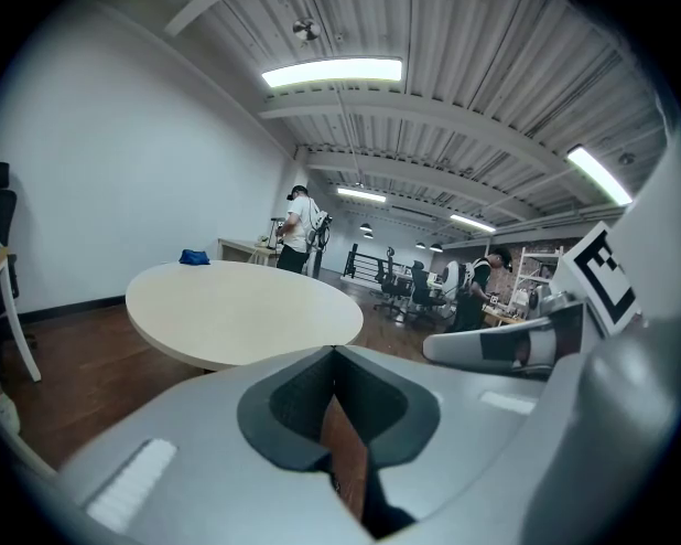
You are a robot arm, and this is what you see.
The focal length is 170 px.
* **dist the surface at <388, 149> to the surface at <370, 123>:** 0.6 m
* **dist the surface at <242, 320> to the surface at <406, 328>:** 2.5 m
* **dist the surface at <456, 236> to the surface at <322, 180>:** 4.0 m
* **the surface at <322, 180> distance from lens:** 3.9 m
